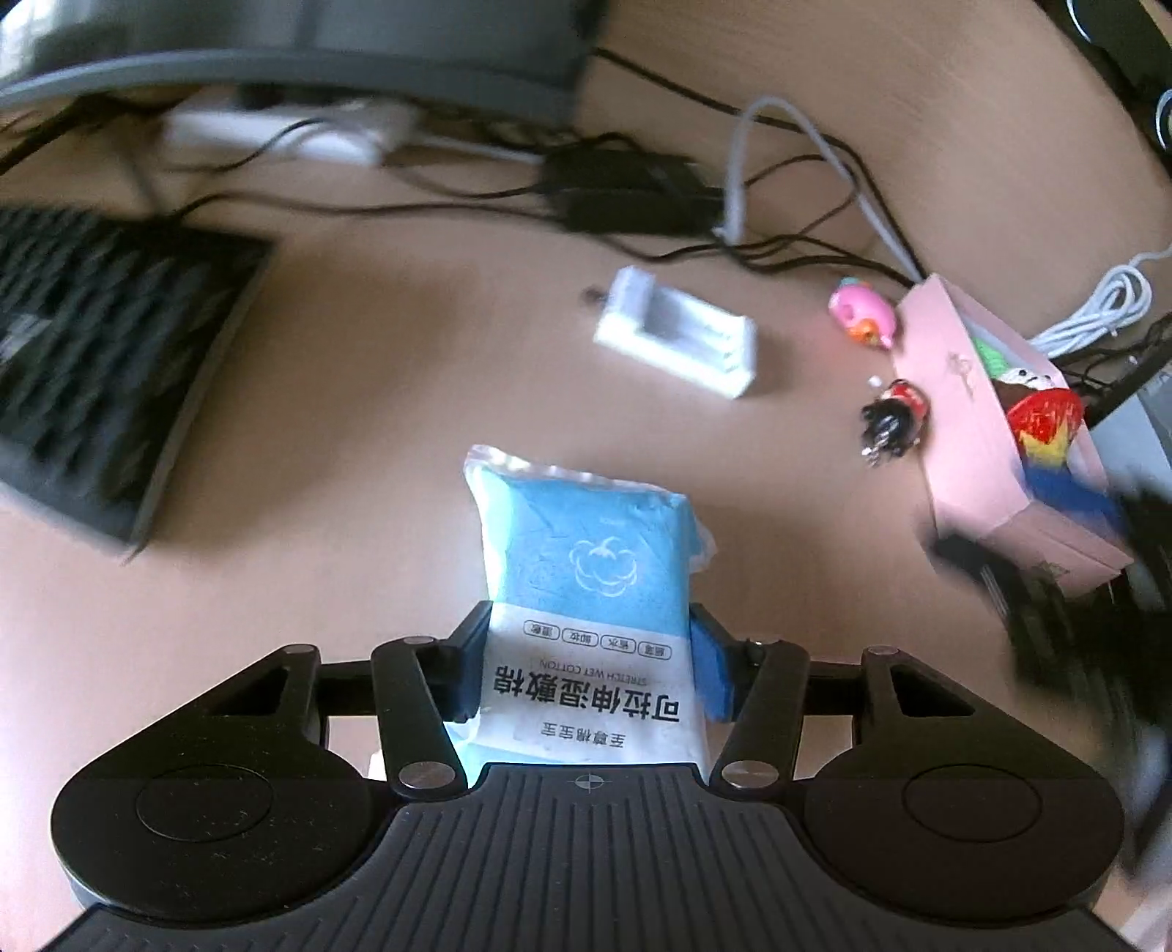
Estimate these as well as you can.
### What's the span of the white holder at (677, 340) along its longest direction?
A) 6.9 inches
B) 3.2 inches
B

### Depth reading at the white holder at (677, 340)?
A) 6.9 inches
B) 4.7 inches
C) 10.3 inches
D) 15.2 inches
C

